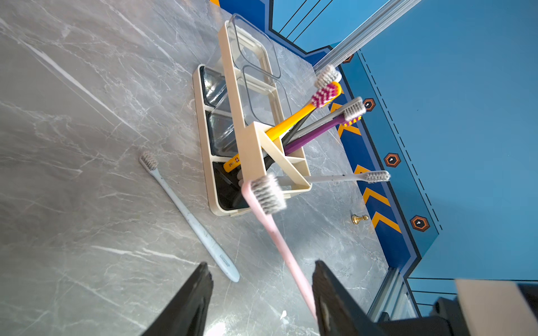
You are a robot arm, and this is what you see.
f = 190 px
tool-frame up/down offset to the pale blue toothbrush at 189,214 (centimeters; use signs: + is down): 6.4
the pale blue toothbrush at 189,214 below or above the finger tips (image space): above
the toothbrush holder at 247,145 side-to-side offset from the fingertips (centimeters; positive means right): -1.7
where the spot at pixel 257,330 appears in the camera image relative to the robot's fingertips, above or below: below
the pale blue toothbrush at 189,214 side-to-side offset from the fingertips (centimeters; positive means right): -8.8
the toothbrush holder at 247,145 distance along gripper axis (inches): 5.0
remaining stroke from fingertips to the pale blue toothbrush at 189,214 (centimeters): 11.3
